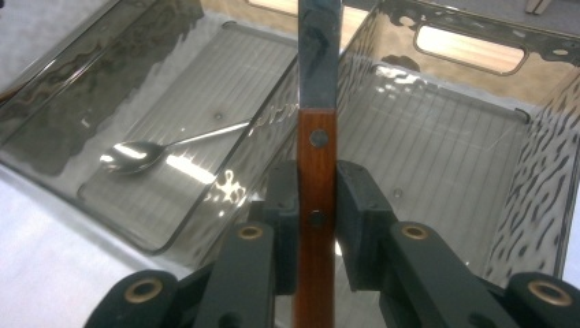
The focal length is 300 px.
What depth does the camera see the spot at pixel <242, 242> at? 0.063 metres
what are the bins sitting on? They're on a pale, whitish surface.
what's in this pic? A gripper's dark jaws hold a wooden-handled metal utensil upright over two clear bins, with a spoon lying in the left one.
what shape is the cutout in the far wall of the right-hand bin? It's an elongated slot with rounded ends.
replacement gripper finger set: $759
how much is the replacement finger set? $759
